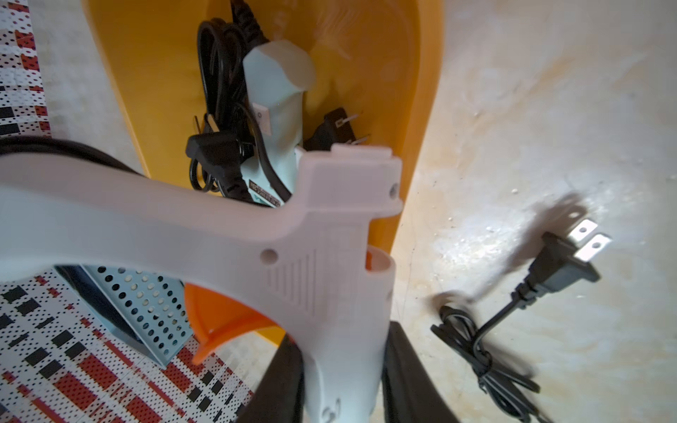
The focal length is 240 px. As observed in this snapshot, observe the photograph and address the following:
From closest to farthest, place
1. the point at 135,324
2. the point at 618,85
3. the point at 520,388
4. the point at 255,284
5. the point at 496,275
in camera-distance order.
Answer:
1. the point at 255,284
2. the point at 618,85
3. the point at 496,275
4. the point at 520,388
5. the point at 135,324

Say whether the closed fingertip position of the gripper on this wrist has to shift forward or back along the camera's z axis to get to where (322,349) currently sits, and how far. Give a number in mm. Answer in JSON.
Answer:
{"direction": "back", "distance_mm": 22}

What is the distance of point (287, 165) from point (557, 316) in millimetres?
195

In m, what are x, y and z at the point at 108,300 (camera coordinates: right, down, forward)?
(-0.318, 0.117, 0.325)

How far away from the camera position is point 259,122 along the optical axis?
130 millimetres

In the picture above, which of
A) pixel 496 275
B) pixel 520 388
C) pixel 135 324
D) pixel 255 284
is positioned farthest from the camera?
pixel 135 324

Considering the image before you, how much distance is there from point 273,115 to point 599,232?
0.179 m

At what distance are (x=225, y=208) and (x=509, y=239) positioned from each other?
157 mm

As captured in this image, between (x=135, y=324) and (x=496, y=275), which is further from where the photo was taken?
(x=135, y=324)

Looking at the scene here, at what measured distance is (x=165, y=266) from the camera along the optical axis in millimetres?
60

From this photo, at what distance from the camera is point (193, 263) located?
0.201 feet

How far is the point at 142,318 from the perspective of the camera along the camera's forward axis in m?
0.360

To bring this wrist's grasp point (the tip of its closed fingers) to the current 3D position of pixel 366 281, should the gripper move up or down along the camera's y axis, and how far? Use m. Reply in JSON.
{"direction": "up", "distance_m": 0.031}

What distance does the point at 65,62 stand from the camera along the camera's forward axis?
0.256 meters

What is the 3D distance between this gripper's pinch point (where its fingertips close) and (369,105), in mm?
117

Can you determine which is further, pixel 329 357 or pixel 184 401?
pixel 184 401

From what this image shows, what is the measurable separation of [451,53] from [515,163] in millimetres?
62

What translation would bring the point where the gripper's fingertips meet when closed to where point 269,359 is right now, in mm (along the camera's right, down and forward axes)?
(-121, 189, 309)

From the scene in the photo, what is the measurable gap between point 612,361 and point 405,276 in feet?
0.439

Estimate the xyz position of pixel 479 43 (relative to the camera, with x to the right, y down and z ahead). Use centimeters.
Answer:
(6.4, -7.1, 10.9)

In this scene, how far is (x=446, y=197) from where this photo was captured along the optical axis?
14.9 centimetres

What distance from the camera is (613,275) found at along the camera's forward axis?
0.129 meters

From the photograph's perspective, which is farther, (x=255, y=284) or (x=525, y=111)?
(x=525, y=111)

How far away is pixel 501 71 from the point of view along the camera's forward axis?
0.362ft

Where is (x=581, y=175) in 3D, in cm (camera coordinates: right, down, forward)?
(11.8, -1.5, 11.6)

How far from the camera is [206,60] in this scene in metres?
0.138

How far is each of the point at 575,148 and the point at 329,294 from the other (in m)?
0.132
